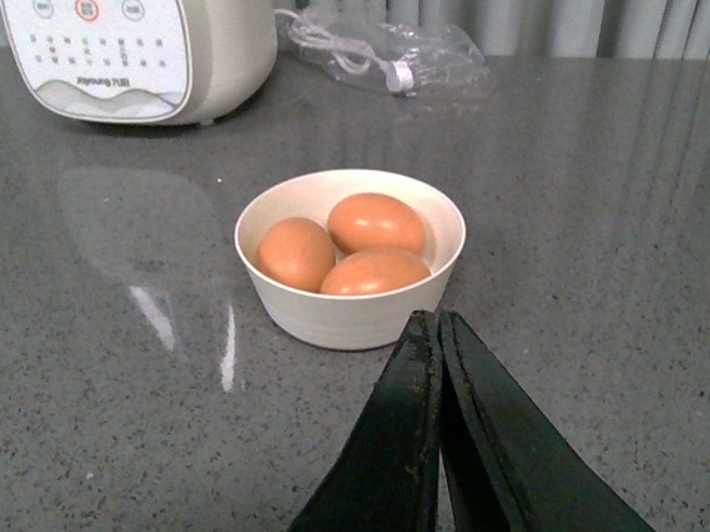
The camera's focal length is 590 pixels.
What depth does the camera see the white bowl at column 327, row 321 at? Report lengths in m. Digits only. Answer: 0.27
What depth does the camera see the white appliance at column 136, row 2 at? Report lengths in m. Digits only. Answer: 0.43
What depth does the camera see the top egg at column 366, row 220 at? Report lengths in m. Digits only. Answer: 0.32
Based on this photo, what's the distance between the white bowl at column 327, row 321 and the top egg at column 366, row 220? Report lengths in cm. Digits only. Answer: 7
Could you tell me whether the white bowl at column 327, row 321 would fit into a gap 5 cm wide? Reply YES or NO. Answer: NO
